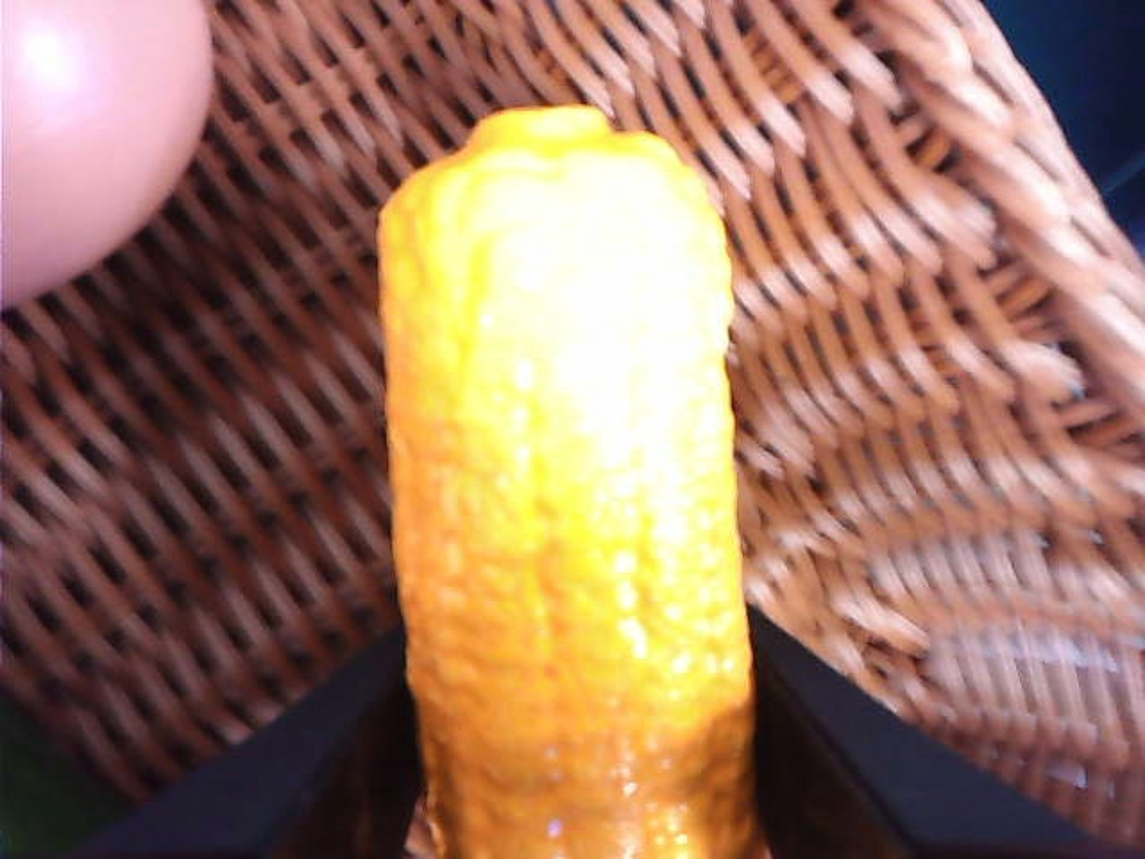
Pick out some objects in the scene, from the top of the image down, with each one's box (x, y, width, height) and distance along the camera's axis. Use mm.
- pink round object: [0, 0, 211, 306]; 98 mm
- brown wicker basket: [2, 0, 1143, 843]; 124 mm
- dark green object: [0, 696, 131, 163]; 130 mm

